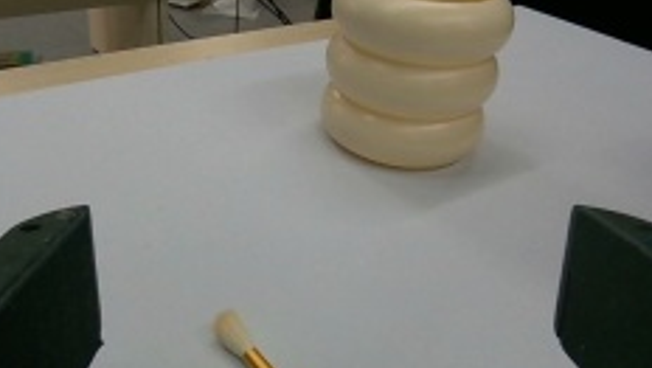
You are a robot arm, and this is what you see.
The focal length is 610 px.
* **closer: the holder at (417, 66) or pixel (288, 262):** pixel (288, 262)
* **measured depth of pixel (389, 287):** 11 inches
* **pixel (594, 133) depth (from camera):** 18 inches
* **the holder at (417, 66) / pixel (594, 133) distance:** 7 inches
* **deeper of pixel (372, 77) and pixel (26, 268):** pixel (372, 77)
